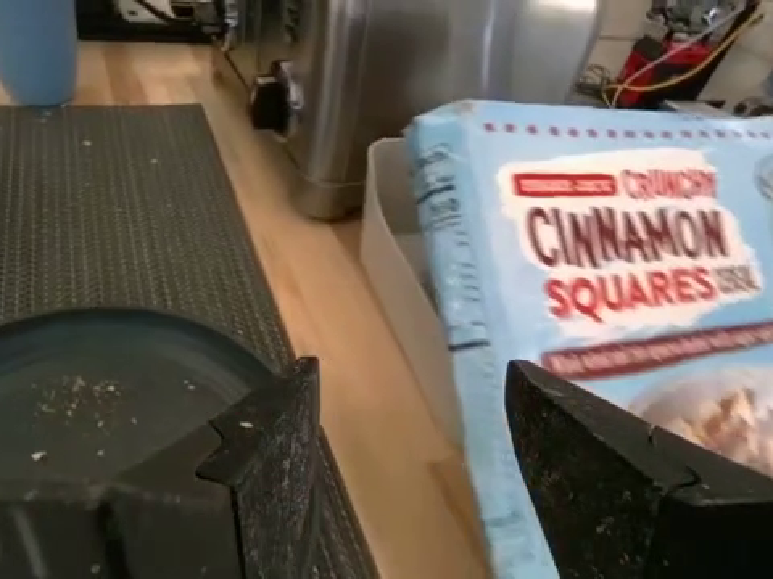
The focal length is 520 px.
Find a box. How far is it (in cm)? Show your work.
Position in the image: (395, 262)
Edges: (371, 147), (425, 401)
Span in the image = √((425 - 371)² + (401 - 147)²) = 260 px
Actual span ≈ 16.0 cm
Distance from the camera = focal length · actual span / span in the image = 520 · 16.0 / 260 = 32.0 cm
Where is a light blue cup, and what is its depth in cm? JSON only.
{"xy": [26, 29], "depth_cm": 39.2}
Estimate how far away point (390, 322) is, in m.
0.331
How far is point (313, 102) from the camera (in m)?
0.341
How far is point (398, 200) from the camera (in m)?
0.363
